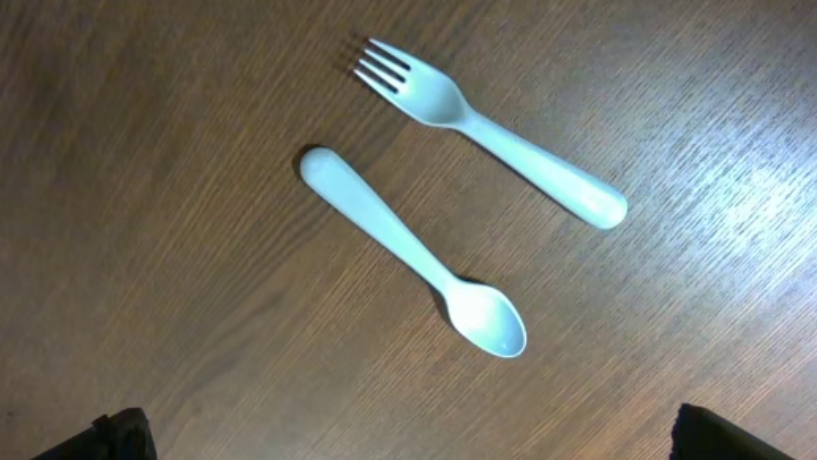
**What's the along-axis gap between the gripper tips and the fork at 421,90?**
Approx. 18.9 cm.

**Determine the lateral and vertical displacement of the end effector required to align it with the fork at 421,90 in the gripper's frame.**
Right by 0.9 cm, up by 3.8 cm.

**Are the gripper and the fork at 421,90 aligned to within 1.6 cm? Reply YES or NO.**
NO.

